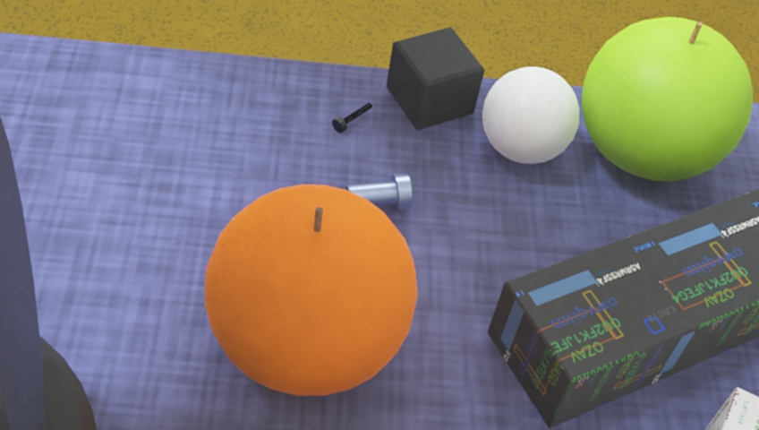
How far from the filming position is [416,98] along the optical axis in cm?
46.1

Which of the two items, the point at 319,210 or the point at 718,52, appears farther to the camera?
the point at 718,52

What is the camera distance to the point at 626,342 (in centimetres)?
36.8

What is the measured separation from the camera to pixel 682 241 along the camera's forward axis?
40.1 cm

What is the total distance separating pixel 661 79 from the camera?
0.421 metres

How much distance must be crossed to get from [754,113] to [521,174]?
132 mm

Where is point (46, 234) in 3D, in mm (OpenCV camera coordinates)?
(-134, 8, 414)

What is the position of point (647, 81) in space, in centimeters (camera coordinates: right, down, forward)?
(11.0, -5.5, 42.3)

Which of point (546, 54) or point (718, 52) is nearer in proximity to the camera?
point (718, 52)

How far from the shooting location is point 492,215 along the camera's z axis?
1.462 ft

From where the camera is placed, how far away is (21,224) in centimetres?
29.4

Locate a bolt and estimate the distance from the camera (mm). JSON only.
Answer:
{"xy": [343, 122], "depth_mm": 462}

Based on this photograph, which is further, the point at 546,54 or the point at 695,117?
the point at 546,54

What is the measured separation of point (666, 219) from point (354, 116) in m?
0.146

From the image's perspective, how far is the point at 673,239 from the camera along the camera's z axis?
1.315ft

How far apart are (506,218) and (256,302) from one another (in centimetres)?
14.8

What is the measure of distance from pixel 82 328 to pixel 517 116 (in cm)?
19.7

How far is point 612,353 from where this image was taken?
1.195 ft
